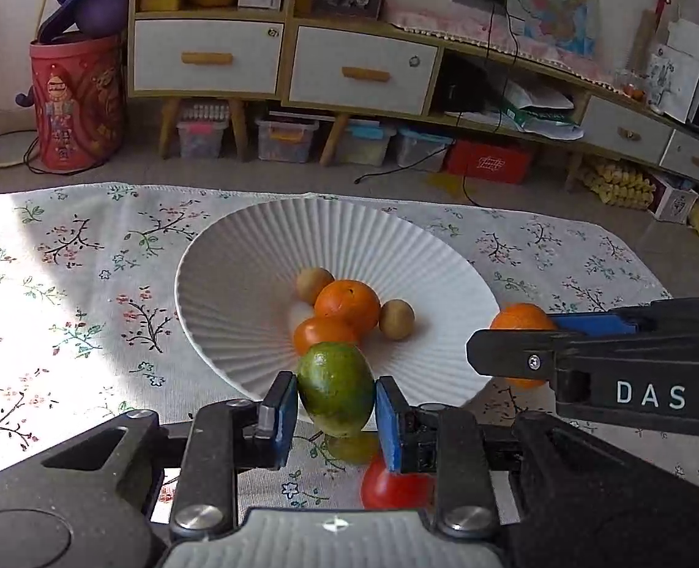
Operator: At what distance from the camera does the green fruit at (335, 388) appear?
Robot: 14.7 cm
Operator: Out of the spot at (479, 167) and the white ribbed bowl at (239, 264), which is closer in?
Robot: The white ribbed bowl at (239, 264)
Operator: Say the depth of the spot at (511, 326).
Robot: 18.1 cm
Operator: Range to the spot at (400, 222)?
Robot: 36.6 cm
Operator: I need to know: is the spot at (0, 129) nearer the camera than the spot at (641, 168) is? True or false?
Robot: True
Operator: From the camera, how far is the spot at (418, 482)?
Robot: 20.6 cm
Operator: distance the green fruit at (335, 388) and the white ribbed bowl at (239, 264)
Robot: 17.9 cm
Operator: depth of the spot at (622, 194)
Robot: 148.2 cm
